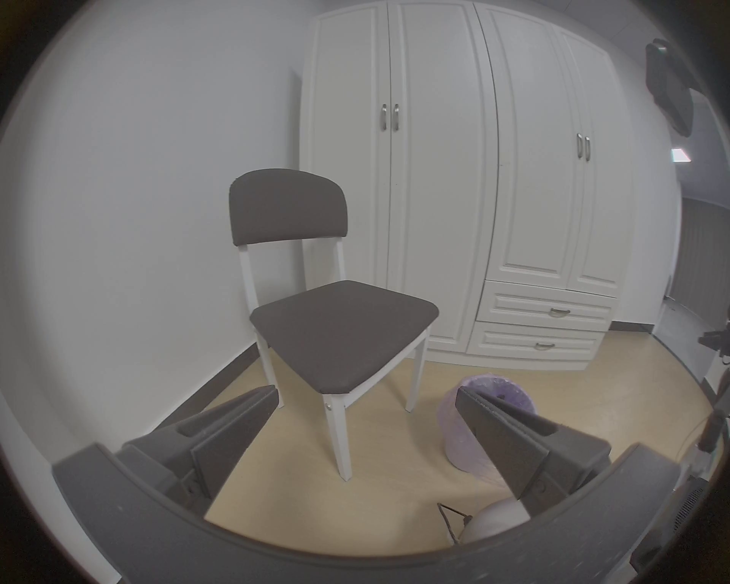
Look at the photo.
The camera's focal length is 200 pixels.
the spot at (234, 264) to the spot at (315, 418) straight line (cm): 69.7
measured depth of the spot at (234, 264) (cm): 73.7
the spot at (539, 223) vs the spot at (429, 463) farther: spot at (539, 223)
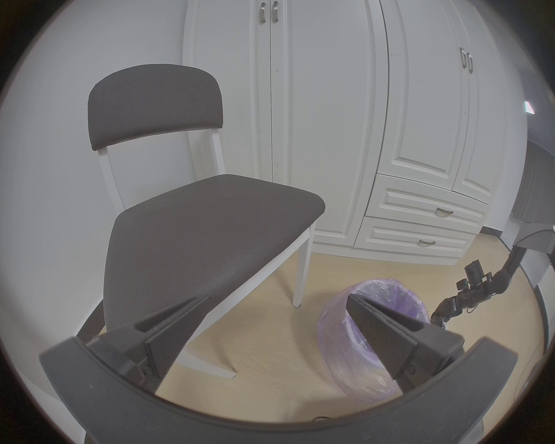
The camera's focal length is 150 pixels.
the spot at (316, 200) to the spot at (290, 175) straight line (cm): 32.2
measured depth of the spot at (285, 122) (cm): 46.9
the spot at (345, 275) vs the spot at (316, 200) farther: spot at (345, 275)
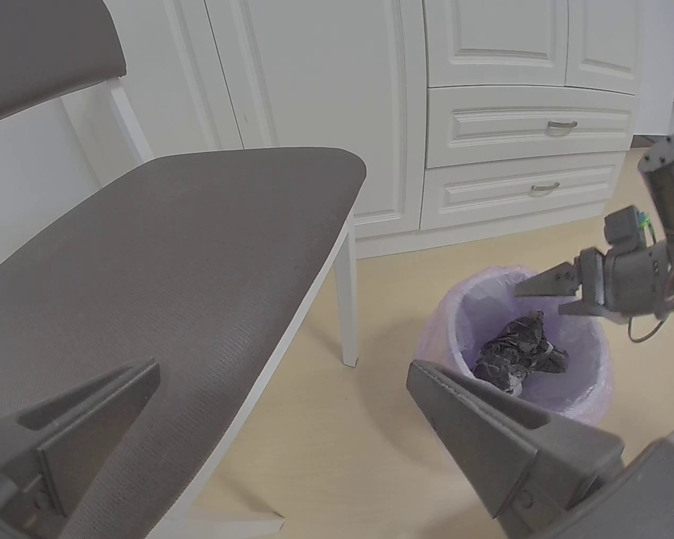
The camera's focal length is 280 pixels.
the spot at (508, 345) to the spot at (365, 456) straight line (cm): 29.5
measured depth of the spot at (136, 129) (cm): 34.4
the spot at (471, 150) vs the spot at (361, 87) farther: spot at (471, 150)
